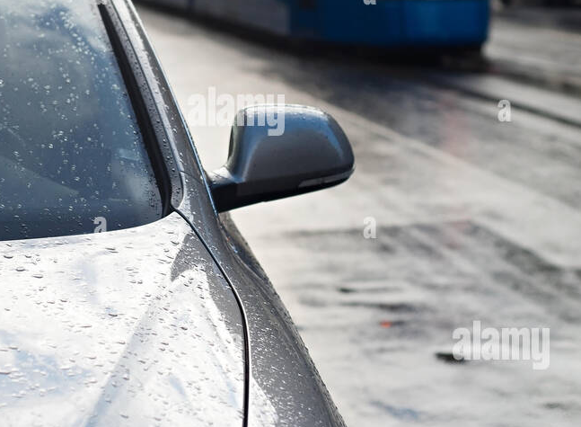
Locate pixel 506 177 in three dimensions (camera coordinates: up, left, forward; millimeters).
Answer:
(226, -1348, 9949)

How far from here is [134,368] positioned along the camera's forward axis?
1.99 m

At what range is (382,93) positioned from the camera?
49.6ft

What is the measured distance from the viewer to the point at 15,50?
111 inches

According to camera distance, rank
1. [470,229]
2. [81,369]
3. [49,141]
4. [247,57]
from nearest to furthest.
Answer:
[81,369], [49,141], [470,229], [247,57]

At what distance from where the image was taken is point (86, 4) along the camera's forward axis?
298 centimetres

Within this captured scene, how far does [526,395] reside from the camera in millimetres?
5231

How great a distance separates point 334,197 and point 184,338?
7152mm

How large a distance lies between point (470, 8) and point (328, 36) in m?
1.69

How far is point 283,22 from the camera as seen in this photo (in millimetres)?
19901

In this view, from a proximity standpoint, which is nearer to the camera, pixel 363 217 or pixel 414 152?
pixel 363 217

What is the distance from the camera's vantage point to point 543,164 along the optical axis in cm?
1051

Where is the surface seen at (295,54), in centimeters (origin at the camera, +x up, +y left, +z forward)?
(208, -7, 2061)

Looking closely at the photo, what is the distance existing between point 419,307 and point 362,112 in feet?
23.5

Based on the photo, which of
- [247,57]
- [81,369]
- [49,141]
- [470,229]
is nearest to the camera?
[81,369]

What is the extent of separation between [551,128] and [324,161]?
982cm

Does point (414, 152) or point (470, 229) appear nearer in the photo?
point (470, 229)

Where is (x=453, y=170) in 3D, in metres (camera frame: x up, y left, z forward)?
(0.28, -1.05, 10.24)

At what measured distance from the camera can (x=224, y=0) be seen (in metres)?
23.5

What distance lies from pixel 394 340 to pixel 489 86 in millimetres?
10324

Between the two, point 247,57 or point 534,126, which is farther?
point 247,57

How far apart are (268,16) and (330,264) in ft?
44.8

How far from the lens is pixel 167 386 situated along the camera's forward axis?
6.44ft
